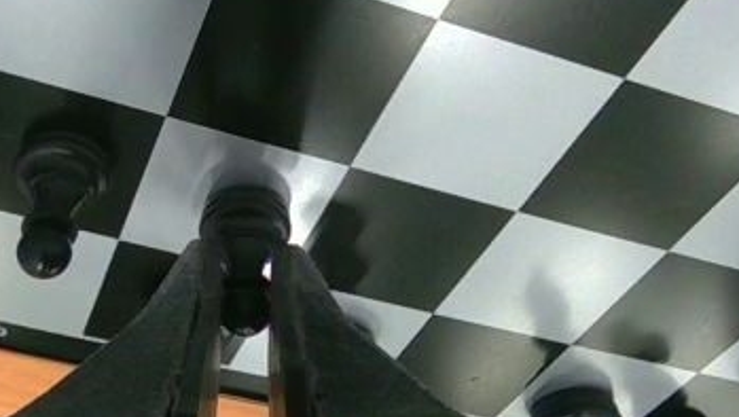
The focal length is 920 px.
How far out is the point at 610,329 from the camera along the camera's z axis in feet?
0.631

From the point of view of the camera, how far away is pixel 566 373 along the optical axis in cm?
20.4

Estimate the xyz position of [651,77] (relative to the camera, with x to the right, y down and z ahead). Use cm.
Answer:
(4.2, -2.0, 14.4)

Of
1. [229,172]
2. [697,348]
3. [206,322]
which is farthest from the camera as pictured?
[697,348]

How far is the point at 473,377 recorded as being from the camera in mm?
203

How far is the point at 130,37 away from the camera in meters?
0.130

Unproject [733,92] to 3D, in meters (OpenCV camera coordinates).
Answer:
(0.055, -0.018, 0.148)

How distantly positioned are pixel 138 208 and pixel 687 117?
0.299 ft

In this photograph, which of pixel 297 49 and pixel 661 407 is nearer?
pixel 297 49

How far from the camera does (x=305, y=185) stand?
15.5 cm

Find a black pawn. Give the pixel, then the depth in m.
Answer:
(248, 210), 0.154 m

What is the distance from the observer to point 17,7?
4.91 inches

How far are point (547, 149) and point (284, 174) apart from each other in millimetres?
43

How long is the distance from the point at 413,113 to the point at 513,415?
0.096 m

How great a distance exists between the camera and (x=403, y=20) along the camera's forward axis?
13.2 centimetres

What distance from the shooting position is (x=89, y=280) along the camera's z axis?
17.0 centimetres

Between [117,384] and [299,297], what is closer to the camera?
[117,384]

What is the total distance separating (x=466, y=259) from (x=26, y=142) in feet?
0.267
